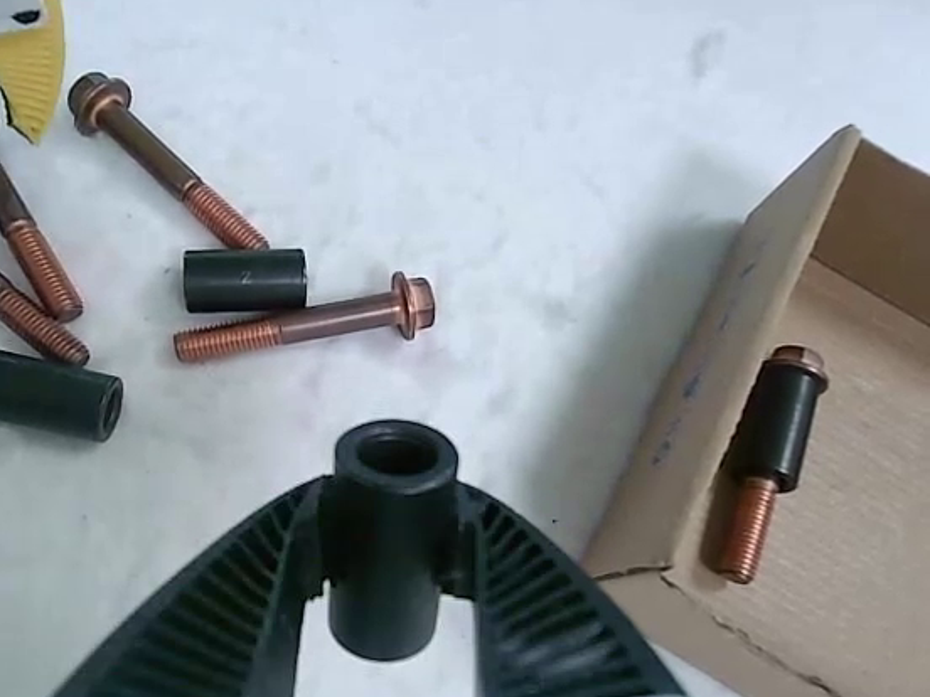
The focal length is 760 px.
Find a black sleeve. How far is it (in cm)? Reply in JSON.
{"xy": [241, 280], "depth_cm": 20.4}
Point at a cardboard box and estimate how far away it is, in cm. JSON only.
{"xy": [694, 445], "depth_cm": 18.5}
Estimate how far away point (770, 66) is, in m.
0.286
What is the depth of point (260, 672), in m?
0.088
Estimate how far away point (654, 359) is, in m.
0.237
